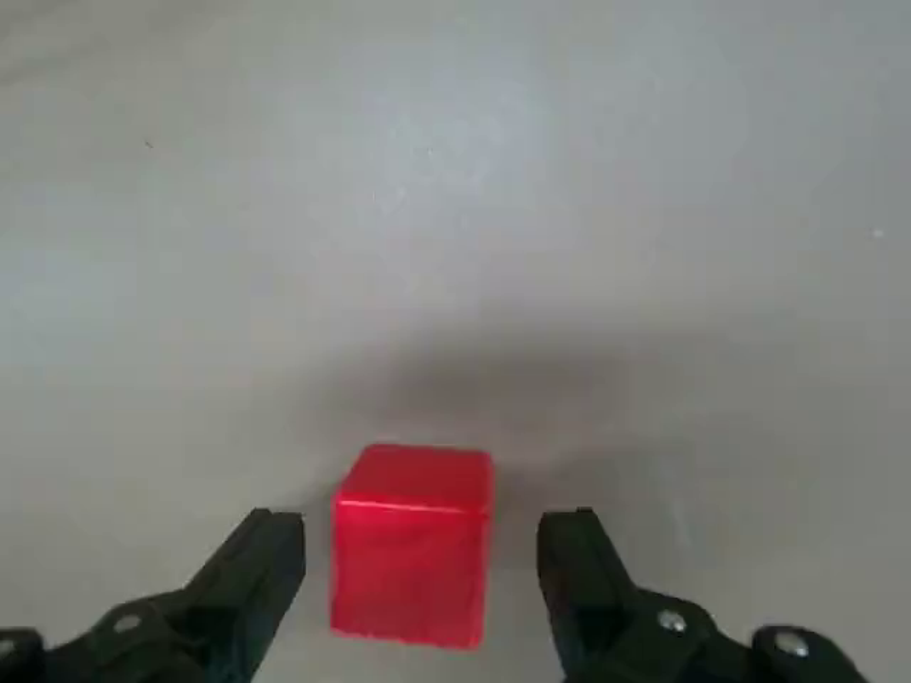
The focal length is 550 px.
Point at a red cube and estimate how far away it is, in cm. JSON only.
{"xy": [410, 548], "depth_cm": 16.0}
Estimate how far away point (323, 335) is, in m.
0.207
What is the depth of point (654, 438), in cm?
20.6
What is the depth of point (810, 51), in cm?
18.4
